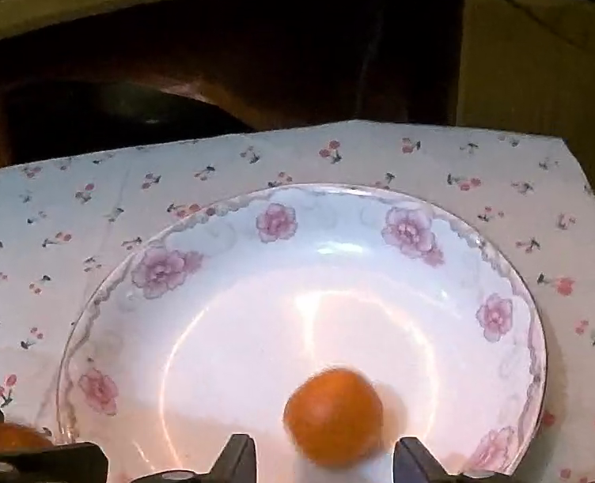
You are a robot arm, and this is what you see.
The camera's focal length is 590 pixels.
Tell me whether pixel x=536, y=467 is closer to the camera than pixel x=383, y=160. Answer in JSON. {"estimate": true}
From where this photo was taken, how far away is pixel x=520, y=96 in cm? Answer in JSON. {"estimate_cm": 33.9}
how far away is pixel x=403, y=176 from the camera in this shot
[cm] Answer in JSON. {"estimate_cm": 32.1}
Is it more than 52 centimetres from the camera to pixel x=475, y=107? Answer in JSON. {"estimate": false}
What distance is pixel x=510, y=350 from the camera at in cm? Answer in JSON. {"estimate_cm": 19.8}
Say the depth of pixel x=440, y=278. [cm] Answer in JSON. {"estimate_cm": 24.1}
